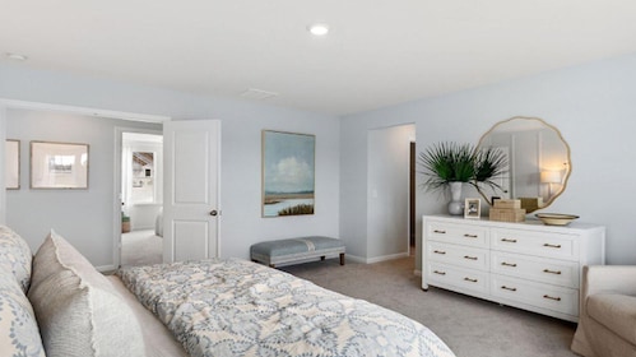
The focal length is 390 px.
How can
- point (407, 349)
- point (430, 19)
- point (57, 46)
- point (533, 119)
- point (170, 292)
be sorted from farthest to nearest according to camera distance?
point (533, 119) → point (57, 46) → point (430, 19) → point (170, 292) → point (407, 349)

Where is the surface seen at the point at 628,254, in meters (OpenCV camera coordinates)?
(2.65, 0.65, 3.16)

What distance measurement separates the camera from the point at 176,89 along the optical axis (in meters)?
4.68

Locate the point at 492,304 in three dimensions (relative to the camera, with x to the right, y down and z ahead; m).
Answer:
(1.75, 1.26, 3.78)

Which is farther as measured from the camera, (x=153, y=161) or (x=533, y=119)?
(x=153, y=161)

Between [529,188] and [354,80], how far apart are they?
2124 mm

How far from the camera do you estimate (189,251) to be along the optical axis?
4559 millimetres

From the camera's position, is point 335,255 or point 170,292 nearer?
point 170,292

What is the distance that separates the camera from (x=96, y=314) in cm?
102

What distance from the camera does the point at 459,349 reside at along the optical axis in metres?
2.77

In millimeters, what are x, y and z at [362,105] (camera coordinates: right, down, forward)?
(631, -1023, 5347)

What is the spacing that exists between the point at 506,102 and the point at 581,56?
87 cm

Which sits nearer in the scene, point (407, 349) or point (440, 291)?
point (407, 349)

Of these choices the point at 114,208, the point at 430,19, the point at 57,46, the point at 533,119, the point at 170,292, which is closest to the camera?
the point at 170,292

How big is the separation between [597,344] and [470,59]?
2.38m

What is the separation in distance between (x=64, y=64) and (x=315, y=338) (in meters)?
3.67

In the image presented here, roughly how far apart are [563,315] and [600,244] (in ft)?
2.31

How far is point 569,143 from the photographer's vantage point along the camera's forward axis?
140 inches

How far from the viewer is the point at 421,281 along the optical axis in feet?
15.3

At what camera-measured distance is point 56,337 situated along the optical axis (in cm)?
99

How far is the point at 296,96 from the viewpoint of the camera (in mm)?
4891

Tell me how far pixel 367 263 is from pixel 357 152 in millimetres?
1683

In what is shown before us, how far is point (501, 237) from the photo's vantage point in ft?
11.7
